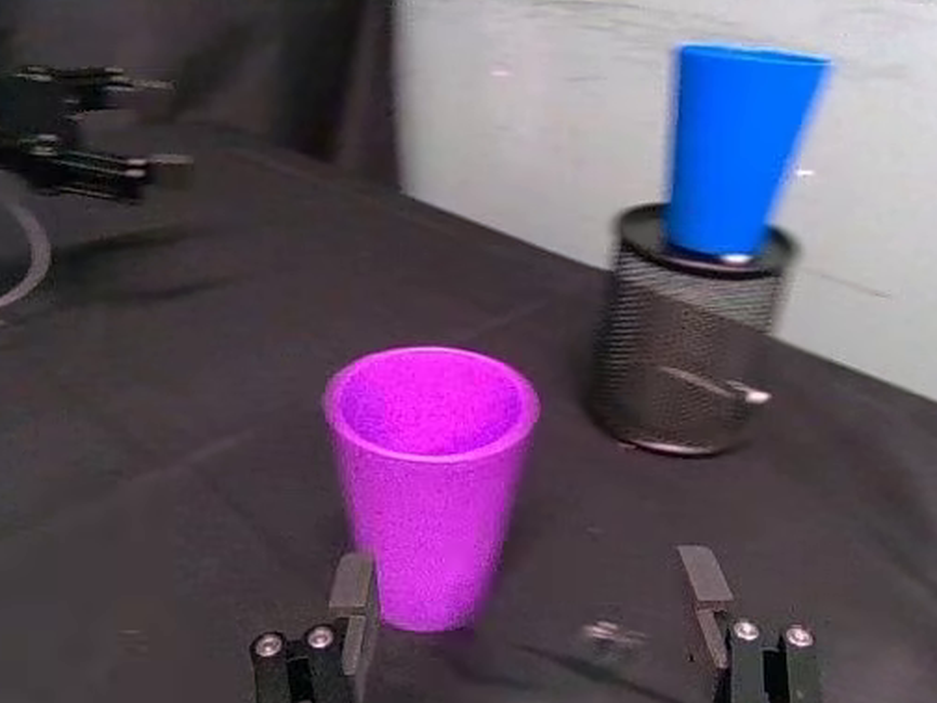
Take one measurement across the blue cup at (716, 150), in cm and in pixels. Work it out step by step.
Actual span ~ 5.0 cm
Opposite edges: (670, 148), (796, 155)
Apparent span = sqrt((796 - 670)**2 + (155 - 148)**2) = 126 px
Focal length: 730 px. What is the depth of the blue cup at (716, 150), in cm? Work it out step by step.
Distance from the camera = focal length * actual span / apparent span = 730 * 5.0 / 126 = 29.0 cm
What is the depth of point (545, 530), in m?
0.296
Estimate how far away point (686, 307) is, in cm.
31.2
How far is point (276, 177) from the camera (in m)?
0.691
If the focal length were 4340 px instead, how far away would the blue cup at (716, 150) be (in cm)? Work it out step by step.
Distance from the camera = focal length * actual span / apparent span = 4340 * 5.0 / 126 = 172.2 cm
